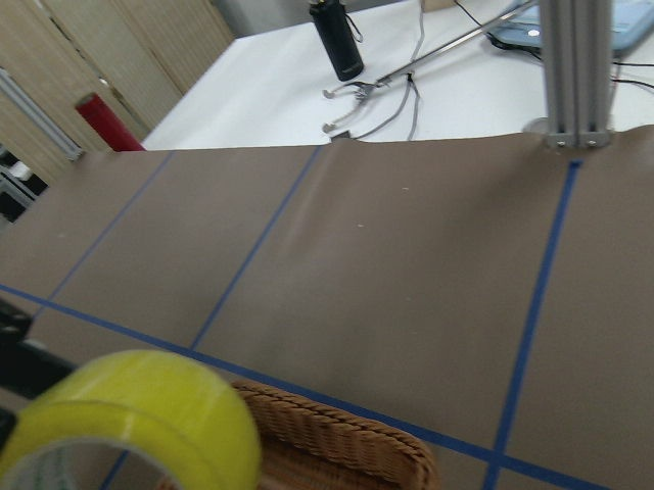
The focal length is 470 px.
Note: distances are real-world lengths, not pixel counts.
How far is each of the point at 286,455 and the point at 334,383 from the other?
0.086m

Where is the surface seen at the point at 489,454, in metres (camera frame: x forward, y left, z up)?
(0.398, -0.137, -0.179)

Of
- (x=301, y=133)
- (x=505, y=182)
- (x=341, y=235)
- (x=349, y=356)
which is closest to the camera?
(x=349, y=356)

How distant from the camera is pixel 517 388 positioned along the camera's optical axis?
0.422 metres

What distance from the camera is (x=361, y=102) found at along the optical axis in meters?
1.011

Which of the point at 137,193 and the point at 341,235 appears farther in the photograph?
the point at 137,193

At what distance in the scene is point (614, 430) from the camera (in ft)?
1.220

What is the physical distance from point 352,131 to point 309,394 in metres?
0.602

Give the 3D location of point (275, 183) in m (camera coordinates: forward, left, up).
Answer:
(0.775, 0.085, 0.099)

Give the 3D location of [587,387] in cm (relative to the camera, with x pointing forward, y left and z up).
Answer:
(39.9, -22.0, -12.2)

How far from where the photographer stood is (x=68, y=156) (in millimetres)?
1247

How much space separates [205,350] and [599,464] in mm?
442

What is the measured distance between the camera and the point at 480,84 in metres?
0.881

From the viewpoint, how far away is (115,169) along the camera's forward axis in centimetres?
106.8

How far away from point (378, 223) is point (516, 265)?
188 mm

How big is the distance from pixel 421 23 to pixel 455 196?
70.4cm

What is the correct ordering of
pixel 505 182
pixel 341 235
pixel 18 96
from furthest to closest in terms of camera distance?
pixel 18 96 → pixel 341 235 → pixel 505 182

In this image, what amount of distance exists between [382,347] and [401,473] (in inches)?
5.72

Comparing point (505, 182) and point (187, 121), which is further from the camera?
point (187, 121)

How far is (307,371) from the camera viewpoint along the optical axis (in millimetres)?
525

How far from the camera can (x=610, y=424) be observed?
0.376 m

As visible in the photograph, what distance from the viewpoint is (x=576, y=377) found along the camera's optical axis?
0.407m

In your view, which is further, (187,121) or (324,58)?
(187,121)
